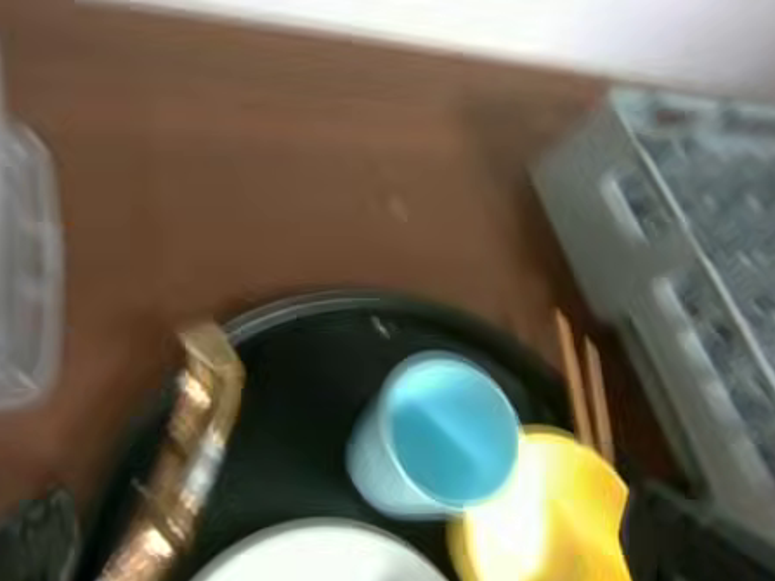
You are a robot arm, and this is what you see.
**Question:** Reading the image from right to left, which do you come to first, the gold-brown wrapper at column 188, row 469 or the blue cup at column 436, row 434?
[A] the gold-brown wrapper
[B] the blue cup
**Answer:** [B] the blue cup

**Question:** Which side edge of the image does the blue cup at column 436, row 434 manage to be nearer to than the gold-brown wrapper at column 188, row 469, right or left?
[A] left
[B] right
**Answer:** [B] right

